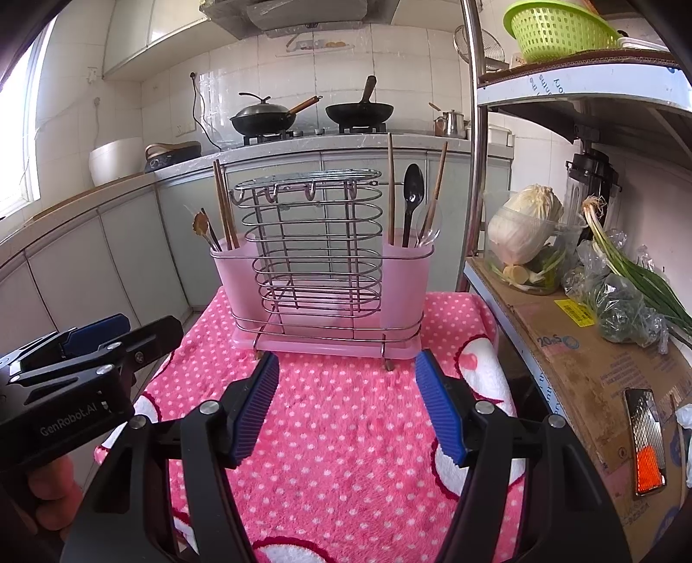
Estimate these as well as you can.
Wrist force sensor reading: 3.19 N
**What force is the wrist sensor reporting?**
The wrist sensor is reporting 3.19 N.

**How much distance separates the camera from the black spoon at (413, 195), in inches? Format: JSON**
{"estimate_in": 11.6}

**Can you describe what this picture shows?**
A gripper with blue pads faces a metal rack with pink utensil holders on a pink polka-dot cloth, in a kitchen with a stove behind and shelves of vegetables to the right.

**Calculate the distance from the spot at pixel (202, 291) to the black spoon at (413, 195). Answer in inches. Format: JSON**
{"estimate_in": 48.6}

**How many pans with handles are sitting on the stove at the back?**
There are two pans on the stove.

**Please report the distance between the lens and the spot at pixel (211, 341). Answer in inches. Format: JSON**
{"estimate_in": 15.6}

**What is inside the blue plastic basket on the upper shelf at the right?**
The plastic basket on the upper shelf is green, not blue.

